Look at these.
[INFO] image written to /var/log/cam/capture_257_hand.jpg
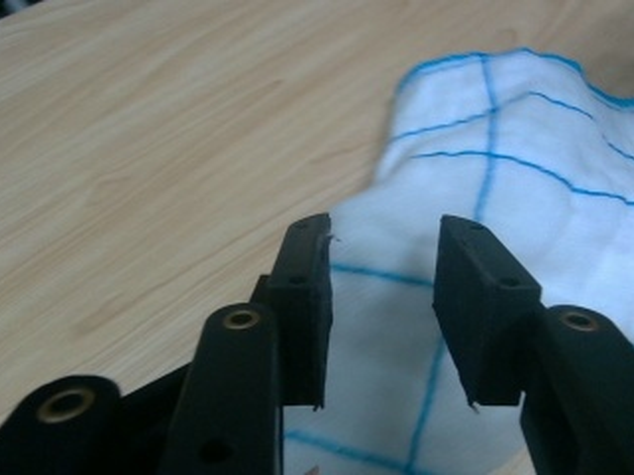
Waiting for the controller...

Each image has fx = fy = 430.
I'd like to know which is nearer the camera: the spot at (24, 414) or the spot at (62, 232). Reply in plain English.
It's the spot at (24, 414).
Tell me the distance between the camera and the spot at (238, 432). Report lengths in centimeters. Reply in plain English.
Looks like 5.0 cm.
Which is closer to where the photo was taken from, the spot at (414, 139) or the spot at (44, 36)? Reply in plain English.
It looks like the spot at (414, 139) is nearer.
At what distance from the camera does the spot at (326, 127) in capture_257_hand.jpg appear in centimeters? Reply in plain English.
20.8 cm, roughly.
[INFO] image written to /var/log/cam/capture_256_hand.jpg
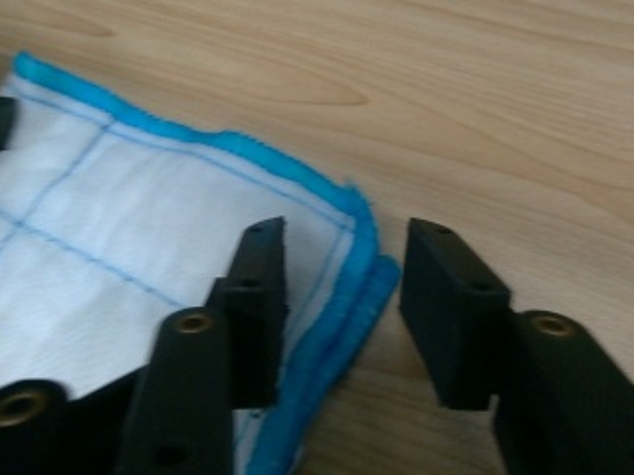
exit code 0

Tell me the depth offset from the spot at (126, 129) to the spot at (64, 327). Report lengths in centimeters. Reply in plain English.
-3.2 cm.
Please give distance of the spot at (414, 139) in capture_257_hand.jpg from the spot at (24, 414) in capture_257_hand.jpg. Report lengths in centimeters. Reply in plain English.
Close to 15.1 cm.
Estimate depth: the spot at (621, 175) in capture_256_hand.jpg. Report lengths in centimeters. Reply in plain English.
It's about 12.5 cm away.
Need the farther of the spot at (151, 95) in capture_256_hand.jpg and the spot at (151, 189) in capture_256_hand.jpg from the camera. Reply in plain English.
It's the spot at (151, 95) in capture_256_hand.jpg.
